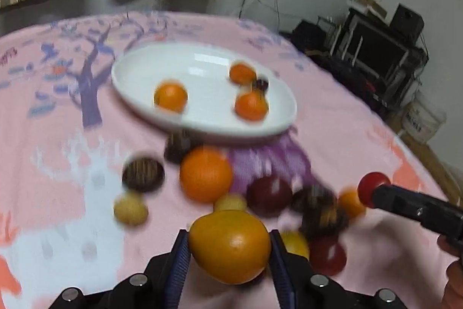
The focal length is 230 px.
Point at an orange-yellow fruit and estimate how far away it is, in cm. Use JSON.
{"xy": [229, 250], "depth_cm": 9.8}
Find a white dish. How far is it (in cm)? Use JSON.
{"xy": [209, 127], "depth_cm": 21.0}
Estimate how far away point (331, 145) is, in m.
0.319
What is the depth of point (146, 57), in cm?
30.9
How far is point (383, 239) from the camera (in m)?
0.222
